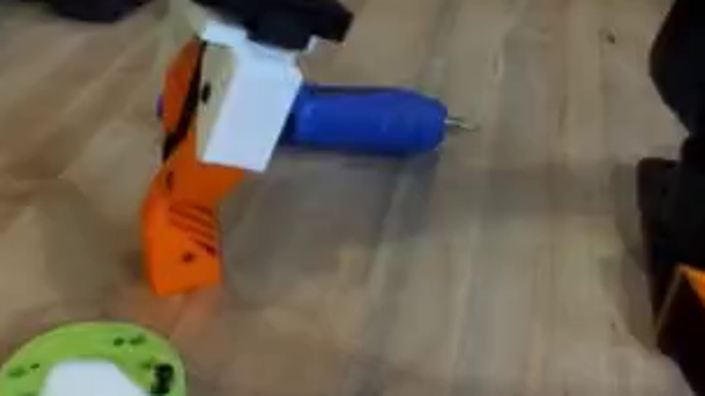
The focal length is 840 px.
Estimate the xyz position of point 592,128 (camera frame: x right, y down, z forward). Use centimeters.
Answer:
(17.7, -5.1, 65.5)

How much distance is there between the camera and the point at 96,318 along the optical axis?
0.438 metres

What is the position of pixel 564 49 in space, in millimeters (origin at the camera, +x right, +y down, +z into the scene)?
(188, -131, 790)

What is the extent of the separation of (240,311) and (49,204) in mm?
166

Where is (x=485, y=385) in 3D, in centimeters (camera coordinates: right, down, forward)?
(6.4, 9.2, 41.3)

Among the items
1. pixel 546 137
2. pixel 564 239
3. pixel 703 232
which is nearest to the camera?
pixel 703 232

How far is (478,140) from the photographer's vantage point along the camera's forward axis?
633mm

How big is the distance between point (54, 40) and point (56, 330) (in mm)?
418

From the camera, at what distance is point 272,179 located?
0.571 metres

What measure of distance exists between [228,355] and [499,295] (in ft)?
0.513

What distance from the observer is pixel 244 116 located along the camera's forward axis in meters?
0.381

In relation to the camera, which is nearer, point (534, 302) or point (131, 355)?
point (131, 355)

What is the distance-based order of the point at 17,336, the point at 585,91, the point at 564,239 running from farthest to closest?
the point at 585,91 → the point at 564,239 → the point at 17,336

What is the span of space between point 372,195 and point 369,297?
0.355 ft

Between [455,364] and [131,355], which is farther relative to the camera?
[455,364]

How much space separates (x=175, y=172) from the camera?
0.424 metres

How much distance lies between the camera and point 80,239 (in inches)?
19.64

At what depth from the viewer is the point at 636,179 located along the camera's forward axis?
1.942ft

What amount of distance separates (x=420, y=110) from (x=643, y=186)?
0.496 ft

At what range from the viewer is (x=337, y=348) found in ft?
1.409

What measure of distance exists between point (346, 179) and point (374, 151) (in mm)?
37

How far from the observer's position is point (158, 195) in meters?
0.432
